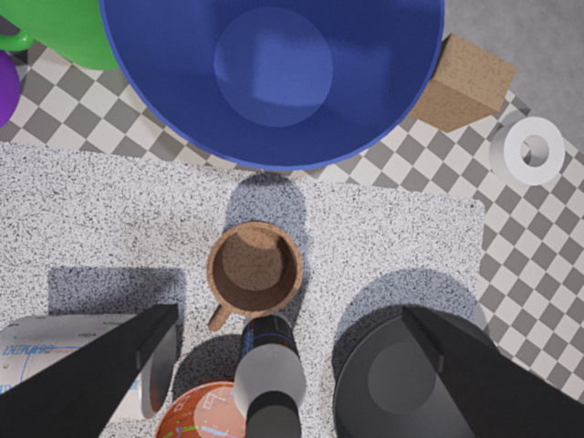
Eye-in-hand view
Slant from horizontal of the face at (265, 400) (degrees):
90 degrees
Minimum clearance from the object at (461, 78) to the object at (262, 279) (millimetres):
163 millimeters
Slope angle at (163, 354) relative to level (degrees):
90 degrees
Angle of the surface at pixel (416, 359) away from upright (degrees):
90 degrees
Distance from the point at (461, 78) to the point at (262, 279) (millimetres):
234 millimeters
